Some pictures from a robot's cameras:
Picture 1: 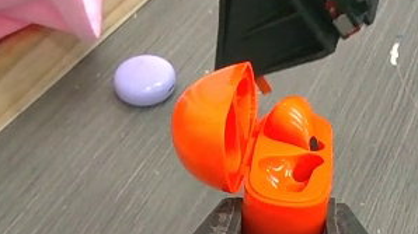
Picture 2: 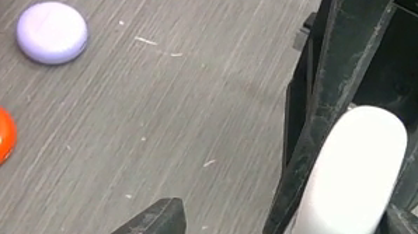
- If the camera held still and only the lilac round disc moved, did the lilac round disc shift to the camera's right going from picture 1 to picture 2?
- no
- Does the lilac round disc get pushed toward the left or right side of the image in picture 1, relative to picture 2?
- right
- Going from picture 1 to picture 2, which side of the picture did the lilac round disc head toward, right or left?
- left
